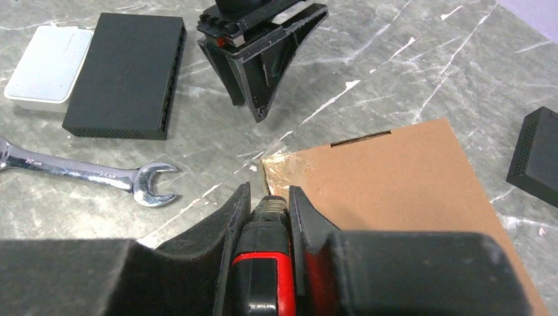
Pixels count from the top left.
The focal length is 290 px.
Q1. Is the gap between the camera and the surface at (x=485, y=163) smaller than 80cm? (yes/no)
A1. Yes.

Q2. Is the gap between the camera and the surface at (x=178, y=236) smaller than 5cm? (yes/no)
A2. No.

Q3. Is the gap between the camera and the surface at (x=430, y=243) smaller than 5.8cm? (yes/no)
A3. Yes.

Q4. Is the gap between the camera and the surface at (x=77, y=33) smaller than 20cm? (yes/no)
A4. No.

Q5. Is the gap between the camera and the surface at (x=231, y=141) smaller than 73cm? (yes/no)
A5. Yes.

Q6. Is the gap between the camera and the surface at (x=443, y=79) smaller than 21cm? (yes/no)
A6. No.

